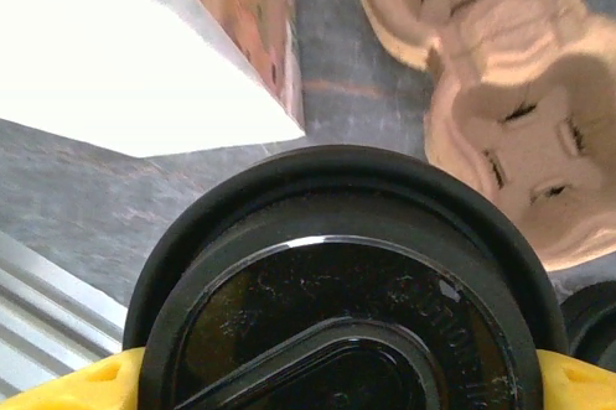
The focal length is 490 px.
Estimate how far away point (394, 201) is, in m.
0.09
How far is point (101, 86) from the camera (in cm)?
16.6
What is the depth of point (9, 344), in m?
0.31
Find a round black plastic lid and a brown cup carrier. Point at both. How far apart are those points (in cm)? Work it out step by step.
Round black plastic lid: pixel (340, 349), depth ≈ 8.3 cm
Brown cup carrier: pixel (555, 117), depth ≈ 25.1 cm
Gap across the image ≈ 12.9 cm
Depth gap = 25.1 − 8.3 = 16.8 cm
Distance = √(gap across the image² + depth gap²) = √(12.9² + 16.8²) = 21.2 cm
